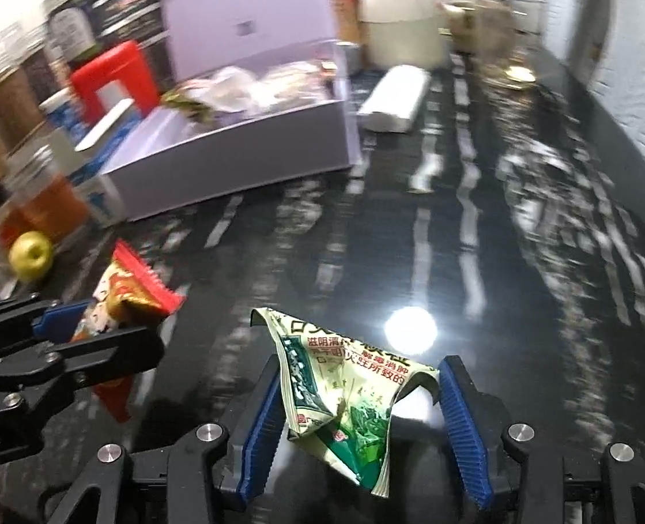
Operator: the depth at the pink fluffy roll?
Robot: This image doesn't seem to have a pink fluffy roll in it.
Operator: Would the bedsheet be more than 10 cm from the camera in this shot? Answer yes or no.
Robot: I don't see the bedsheet anywhere in the frame.
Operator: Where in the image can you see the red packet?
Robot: (128,289)
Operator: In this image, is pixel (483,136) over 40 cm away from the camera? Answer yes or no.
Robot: No.
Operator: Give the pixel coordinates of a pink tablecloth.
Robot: I can't see the pink tablecloth here.
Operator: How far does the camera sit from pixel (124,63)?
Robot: 32.3 cm.
